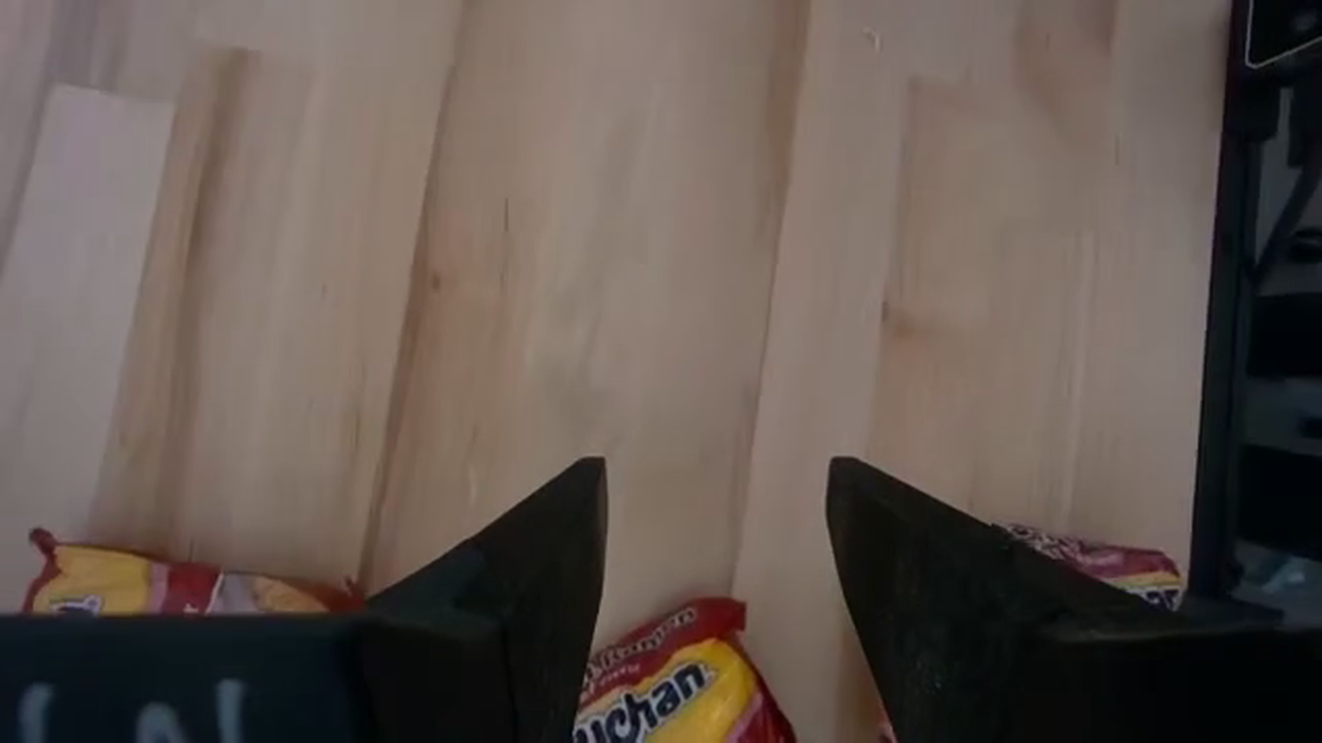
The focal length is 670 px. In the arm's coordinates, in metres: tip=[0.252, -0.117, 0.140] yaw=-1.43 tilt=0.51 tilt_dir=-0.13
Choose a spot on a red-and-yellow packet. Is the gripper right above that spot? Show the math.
Red-and-yellow packet: at (672, 692)
Spot straight below the gripper: (635, 483)
Gap right in the picture ≈ 0.009 m
Gap up in the picture ≈ -0.069 m
Picture right, in the arm's axes = (cos(yaw), sin(yaw)) = (cos(-1.43), sin(-1.43)) = (0.140, -0.990)
Picture up, in the arm's axes = (-sin(yaw), cos(yaw)) = (0.990, 0.140)
Move = gap right × picture right + gap up × picture up = 0.009 × (0.140, -0.990) + (-0.069) × (0.990, 0.140) = (-0.067, -0.019) m
Target = tip + move = (0.252, -0.117) + (-0.067, -0.019) = (0.185, -0.136) m
Length of the move = √((-0.067)² + (-0.019)²) = 0.070 m
Lined up (within 0.02 m)? 0.070 ≥ 0.02, so no
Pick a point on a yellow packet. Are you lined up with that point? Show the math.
Yellow packet: at (176, 585)
Spot straight below the gripper: (635, 483)
Gap right in the picture ≈ -0.148 m
Gap up in the picture ≈ -0.032 m
Picture right, in the arm's axes = (cos(yaw), sin(yaw)) = (cos(-1.43), sin(-1.43)) = (0.140, -0.990)
Picture up, in the arm's axes = (-sin(yaw), cos(yaw)) = (0.990, 0.140)
Move = gap right × picture right + gap up × picture up = -0.148 × (0.140, -0.990) + (-0.032) × (0.990, 0.140) = (-0.052, 0.142) m
Target = tip + move = (0.252, -0.117) + (-0.052, 0.142) = (0.200, 0.025) m
Length of the move = √((-0.052)² + 0.142²) = 0.151 m
Lined up (within 0.02 m)? 0.151 ≥ 0.02, so no
